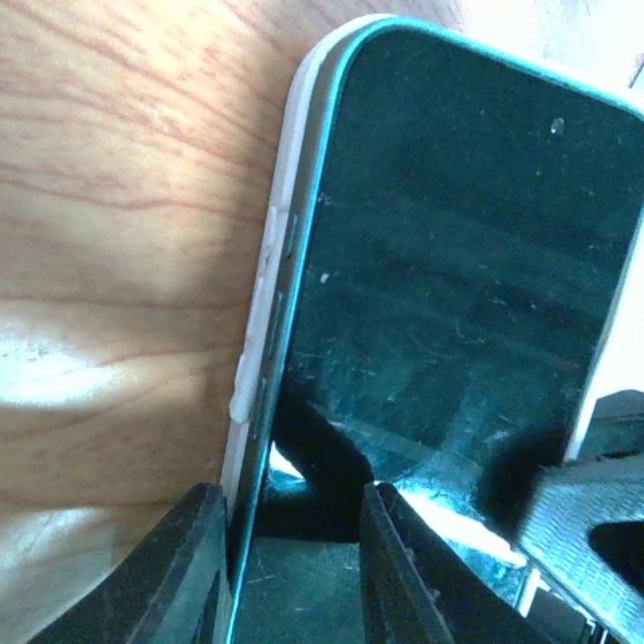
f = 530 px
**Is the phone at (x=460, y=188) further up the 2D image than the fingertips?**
yes

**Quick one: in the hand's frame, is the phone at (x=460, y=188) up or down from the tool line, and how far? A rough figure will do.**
up by 5cm

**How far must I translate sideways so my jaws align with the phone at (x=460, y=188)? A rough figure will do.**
right by 3cm

